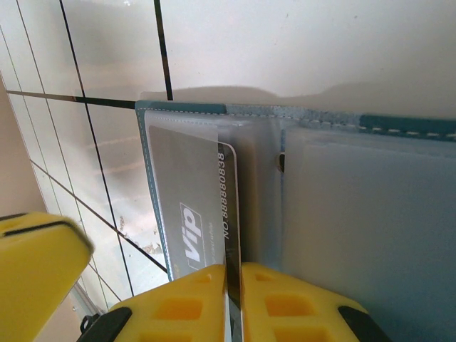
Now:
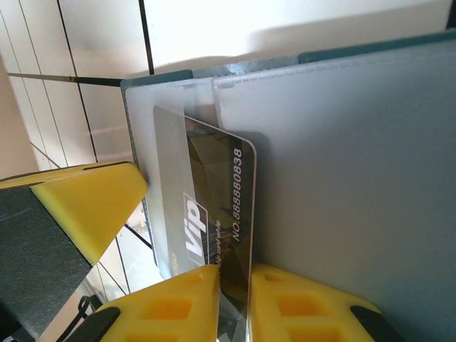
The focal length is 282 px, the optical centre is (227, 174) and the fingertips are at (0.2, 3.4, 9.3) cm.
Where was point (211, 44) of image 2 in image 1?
[240, 74]
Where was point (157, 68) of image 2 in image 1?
[175, 91]
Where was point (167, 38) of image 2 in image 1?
[189, 63]
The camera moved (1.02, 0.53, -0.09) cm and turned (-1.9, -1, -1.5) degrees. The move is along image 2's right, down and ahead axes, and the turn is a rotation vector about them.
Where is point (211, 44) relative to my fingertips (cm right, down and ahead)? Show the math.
In image 1: (240, 74)
Lens distortion: small
Corrected for the turn = (240, 74) rotated by (1.9, 1, 1.5) degrees = (248, 64)
Shift in x = 248 - 211 = 37 px
Pixels from centre = 248 - 227 = 21 px
Depth = (focal length * move right - pixels from centre * move ahead) / shift = (282 * 1.02 - 21 * (-0.09)) / 37 = (287.64 - (-1.89)) / 37 = 289.53 / 37 = 7.8 cm
Right of the camera = (x - centre x) * depth / focal length = (211 - 227) * 7.8 / 282 = -0.4 cm
Down from the camera = (y - centre y) * depth / focal length = (44 - 174) * 7.8 / 282 = -3.6 cm
From the fingertips = (right, down, depth) - fingertips = (-0.4, -3.6, 7.8) - (0.2, 3.4, 9.3) = (-0.6, -7.0, -1.5) cm
Between the fingers? no
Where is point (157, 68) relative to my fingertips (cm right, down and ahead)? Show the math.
In image 1: (175, 91)
Lens distortion: small
Corrected for the turn = (175, 91) rotated by (1.9, 1, 1.5) degrees = (182, 80)
Shift in x = 182 - 157 = 25 px
Pixels from centre = 182 - 227 = -45 px
Depth = (focal length * move right - pixels from centre * move ahead) / shift = (282 * 1.02 - (-45) * (-0.09)) / 25 = (287.64 - 4.05) / 25 = 283.59 / 25 = 11.3 cm
Right of the camera = (x - centre x) * depth / focal length = (157 - 227) * 11.3 / 282 = -2.8 cm
Down from the camera = (y - centre y) * depth / focal length = (68 - 174) * 11.3 / 282 = -4.2 cm
From the fingertips = (right, down, depth) - fingertips = (-2.8, -4.2, 11.3) - (0.2, 3.4, 9.3) = (-3.0, -7.6, 2.0) cm
Between the fingers? no
